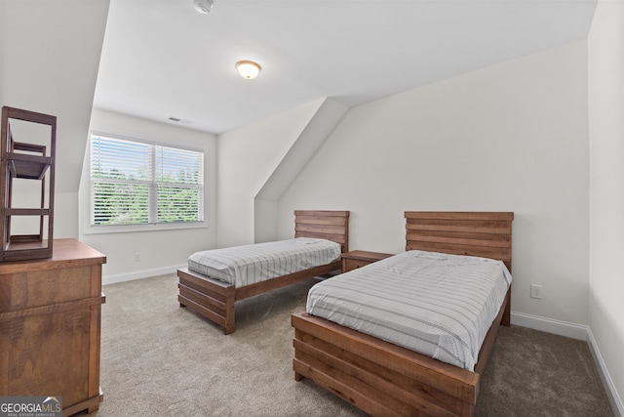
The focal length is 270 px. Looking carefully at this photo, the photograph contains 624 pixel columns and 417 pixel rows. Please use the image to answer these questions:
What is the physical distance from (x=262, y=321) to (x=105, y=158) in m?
3.32

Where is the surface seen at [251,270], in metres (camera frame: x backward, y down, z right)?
(-2.71, 0.61, -0.61)

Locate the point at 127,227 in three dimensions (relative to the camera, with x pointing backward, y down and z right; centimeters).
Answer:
(-408, 28, -277)

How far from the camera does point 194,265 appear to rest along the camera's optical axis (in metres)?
2.94

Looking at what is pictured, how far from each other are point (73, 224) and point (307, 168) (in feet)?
10.4

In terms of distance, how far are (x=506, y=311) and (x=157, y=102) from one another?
4.65 metres

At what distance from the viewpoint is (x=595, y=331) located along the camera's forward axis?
2.07m

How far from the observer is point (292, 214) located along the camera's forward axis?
4703 mm

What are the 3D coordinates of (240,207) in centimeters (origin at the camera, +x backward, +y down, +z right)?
(-481, -2, -127)

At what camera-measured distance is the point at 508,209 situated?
2.67 metres

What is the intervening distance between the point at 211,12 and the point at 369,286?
7.35ft

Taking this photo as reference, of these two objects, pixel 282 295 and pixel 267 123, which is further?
pixel 267 123

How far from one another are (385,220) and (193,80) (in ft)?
9.24

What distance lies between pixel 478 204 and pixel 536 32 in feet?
5.04

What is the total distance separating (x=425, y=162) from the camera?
322 cm

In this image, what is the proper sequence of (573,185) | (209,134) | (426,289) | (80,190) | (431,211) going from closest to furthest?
(426,289) < (573,185) < (431,211) < (80,190) < (209,134)

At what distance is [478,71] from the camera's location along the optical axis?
9.36ft

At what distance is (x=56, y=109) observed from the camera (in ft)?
7.61

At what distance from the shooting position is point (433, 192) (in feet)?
10.3

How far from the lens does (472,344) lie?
4.16 ft

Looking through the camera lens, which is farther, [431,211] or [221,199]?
[221,199]

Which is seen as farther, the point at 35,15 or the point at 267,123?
the point at 267,123

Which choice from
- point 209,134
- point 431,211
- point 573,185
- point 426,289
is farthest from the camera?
point 209,134
